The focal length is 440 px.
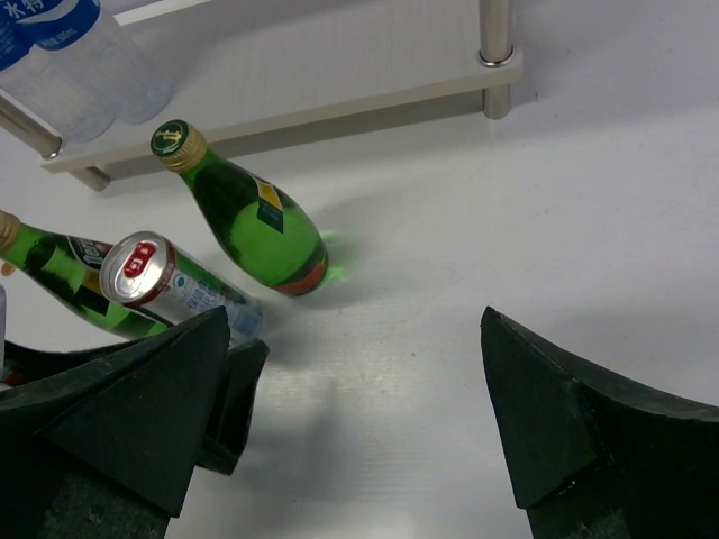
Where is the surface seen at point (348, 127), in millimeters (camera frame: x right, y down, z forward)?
(-21, -145, 457)

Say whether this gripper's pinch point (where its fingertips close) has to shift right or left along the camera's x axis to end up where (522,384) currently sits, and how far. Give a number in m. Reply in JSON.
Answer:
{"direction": "right", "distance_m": 0.043}

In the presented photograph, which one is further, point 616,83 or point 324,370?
point 616,83

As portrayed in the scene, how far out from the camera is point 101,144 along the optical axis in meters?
0.455

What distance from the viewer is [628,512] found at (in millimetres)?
67

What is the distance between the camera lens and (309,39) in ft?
1.407

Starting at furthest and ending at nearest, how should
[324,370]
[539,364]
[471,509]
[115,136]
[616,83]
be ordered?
[115,136], [616,83], [324,370], [471,509], [539,364]

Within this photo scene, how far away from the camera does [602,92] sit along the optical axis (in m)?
0.394

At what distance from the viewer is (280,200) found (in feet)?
1.036

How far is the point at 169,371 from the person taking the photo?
4.25 inches

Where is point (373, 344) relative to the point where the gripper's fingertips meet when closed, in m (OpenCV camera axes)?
(0.009, 0.044, 0.211)

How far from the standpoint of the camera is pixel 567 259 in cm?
34.4

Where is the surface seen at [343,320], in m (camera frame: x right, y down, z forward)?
(-0.022, 0.045, 0.375)

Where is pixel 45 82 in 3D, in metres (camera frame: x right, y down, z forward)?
(-0.297, -0.170, 0.401)

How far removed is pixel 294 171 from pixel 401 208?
0.412 feet

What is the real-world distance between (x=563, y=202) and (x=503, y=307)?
103 mm

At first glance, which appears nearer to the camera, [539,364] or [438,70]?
[539,364]

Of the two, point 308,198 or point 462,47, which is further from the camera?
point 308,198

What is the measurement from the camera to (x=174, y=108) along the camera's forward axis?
445 mm

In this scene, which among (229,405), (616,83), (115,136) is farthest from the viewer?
(115,136)

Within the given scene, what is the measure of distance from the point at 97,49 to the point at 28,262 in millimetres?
210

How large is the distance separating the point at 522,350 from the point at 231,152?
0.450 metres

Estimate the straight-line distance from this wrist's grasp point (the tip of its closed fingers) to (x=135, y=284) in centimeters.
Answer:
19.6

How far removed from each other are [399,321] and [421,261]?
0.056 meters

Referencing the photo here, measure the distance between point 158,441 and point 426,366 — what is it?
0.851 ft

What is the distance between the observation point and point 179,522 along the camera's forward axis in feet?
1.133

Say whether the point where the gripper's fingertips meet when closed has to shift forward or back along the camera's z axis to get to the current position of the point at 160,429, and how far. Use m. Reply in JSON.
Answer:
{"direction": "back", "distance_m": 0.046}
